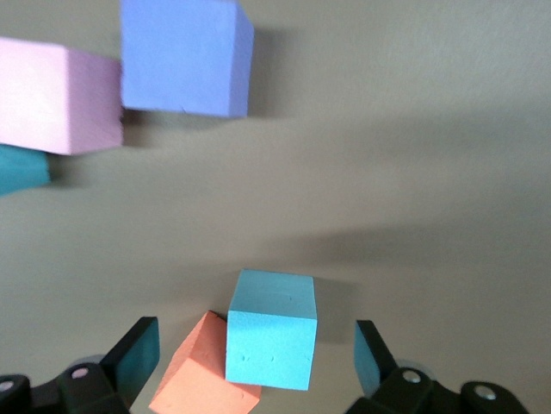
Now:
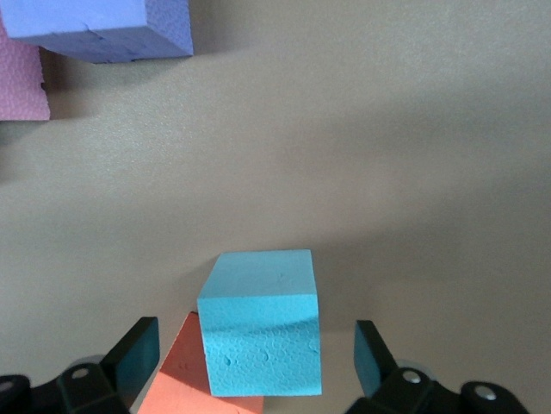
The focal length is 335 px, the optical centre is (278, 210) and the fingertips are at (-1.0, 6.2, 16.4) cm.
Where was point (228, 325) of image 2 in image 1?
[247, 332]
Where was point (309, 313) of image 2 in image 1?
[308, 331]
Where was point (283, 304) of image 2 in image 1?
[290, 322]
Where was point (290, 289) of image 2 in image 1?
[296, 312]
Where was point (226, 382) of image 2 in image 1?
[239, 372]
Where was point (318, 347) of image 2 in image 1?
[311, 356]
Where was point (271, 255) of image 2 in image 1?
[283, 278]
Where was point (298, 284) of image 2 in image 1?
[303, 308]
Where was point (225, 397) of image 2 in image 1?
[236, 383]
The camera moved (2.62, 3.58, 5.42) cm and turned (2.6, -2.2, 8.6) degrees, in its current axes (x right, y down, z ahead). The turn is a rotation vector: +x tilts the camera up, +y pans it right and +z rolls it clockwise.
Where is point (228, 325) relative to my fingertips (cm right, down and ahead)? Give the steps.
Match in image 1: (247, 332)
Lens distortion: small
With the camera's turn undone = (247, 332) rotated by (-2.6, 2.2, -8.6) degrees = (279, 352)
Shift in x = 279 - 228 = 51 px
Pixels from centre = 279 - 278 = 1 px
Depth = (focal length * move right - pixels from centre * move ahead) / shift = (335 * 2.62 - 1 * 5.42) / 51 = (877.7 - 5.42) / 51 = 872.28 / 51 = 17.1 cm
Right of the camera = (x - centre x) * depth / focal length = (228 - 278) * 17.1 / 335 = -2.6 cm
Down from the camera = (y - centre y) * depth / focal length = (325 - 210) * 17.1 / 335 = 5.9 cm
Offset = (right, down, depth) - fingertips = (-2.6, 5.9, 17.1) - (-1.0, 6.2, 16.4) = (-1.6, -0.3, 0.7) cm
Would the fingertips close on that exact spot? maybe
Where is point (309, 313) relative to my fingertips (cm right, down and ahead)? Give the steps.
Match in image 1: (308, 331)
Lens distortion: small
With the camera's turn undone = (308, 331) rotated by (-2.6, 2.2, -8.6) degrees = (341, 342)
Shift in x = 341 - 309 = 32 px
Pixels from centre = 341 - 278 = 63 px
Depth = (focal length * move right - pixels from centre * move ahead) / shift = (335 * 2.62 - 63 * 5.42) / 32 = (877.7 - 341.46) / 32 = 536.24 / 32 = 16.8 cm
Right of the camera = (x - centre x) * depth / focal length = (309 - 278) * 16.8 / 335 = 1.6 cm
Down from the camera = (y - centre y) * depth / focal length = (313 - 210) * 16.8 / 335 = 5.2 cm
Offset = (right, down, depth) - fingertips = (1.6, 5.2, 16.8) - (-1.0, 6.2, 16.4) = (2.6, -1.0, 0.4) cm
Would the fingertips close on that exact spot? maybe
